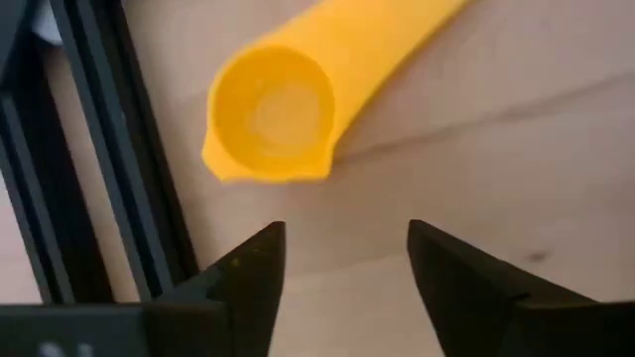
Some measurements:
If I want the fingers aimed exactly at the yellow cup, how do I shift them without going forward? 2.2 cm to the left / 4.6 cm up
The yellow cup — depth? 14.1 cm
